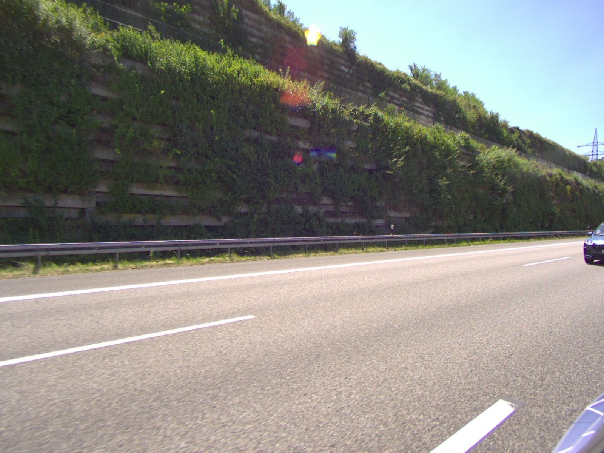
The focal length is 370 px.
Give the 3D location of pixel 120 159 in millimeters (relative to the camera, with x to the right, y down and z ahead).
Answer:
(-7134, -2550, 14588)

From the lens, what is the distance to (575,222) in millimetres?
54925

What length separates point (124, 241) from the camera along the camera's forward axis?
43.8 ft

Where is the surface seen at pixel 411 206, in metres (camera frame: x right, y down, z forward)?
(8.07, -1.42, 27.73)

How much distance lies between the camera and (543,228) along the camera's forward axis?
4460cm

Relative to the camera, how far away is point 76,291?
804 cm

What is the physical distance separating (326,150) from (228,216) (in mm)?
8154

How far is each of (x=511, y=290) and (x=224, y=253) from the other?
11034 millimetres

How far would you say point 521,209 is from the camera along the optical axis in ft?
136

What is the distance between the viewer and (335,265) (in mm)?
12901

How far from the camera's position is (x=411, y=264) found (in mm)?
13266

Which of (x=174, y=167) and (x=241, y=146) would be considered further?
(x=241, y=146)

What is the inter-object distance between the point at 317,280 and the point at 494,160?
112 ft

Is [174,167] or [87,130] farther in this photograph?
[174,167]

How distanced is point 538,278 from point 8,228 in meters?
15.9

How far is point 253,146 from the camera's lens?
19.7m

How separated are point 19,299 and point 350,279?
6.95 m

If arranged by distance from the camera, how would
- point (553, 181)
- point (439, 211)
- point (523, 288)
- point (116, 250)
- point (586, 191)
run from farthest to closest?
point (586, 191) > point (553, 181) > point (439, 211) > point (116, 250) > point (523, 288)

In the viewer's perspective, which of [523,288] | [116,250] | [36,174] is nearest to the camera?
[523,288]

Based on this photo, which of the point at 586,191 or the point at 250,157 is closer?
the point at 250,157

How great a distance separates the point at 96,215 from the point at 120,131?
333 centimetres

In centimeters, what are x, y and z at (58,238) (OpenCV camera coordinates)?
(-836, 40, 1279)

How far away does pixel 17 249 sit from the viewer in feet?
32.0
